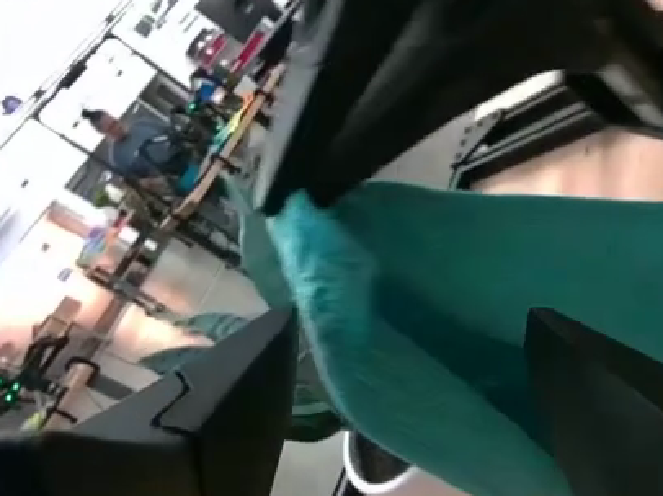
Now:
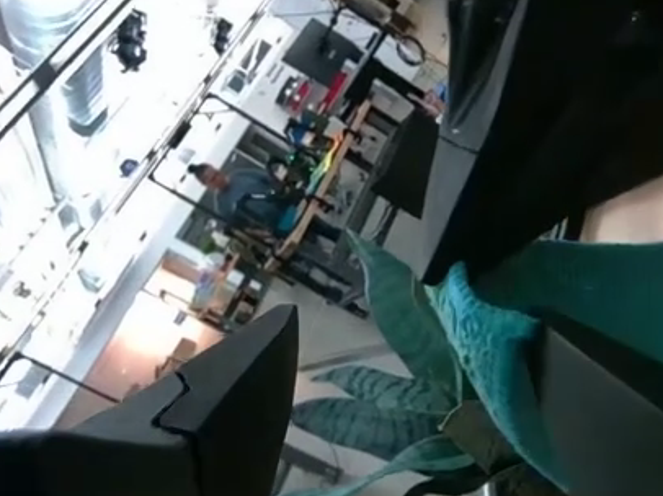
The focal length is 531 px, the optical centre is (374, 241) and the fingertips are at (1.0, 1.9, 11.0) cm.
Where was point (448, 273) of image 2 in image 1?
[288, 202]
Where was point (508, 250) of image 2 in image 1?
[351, 183]
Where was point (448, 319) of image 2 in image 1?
[287, 253]
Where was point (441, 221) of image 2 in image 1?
[282, 140]
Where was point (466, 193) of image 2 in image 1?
[307, 111]
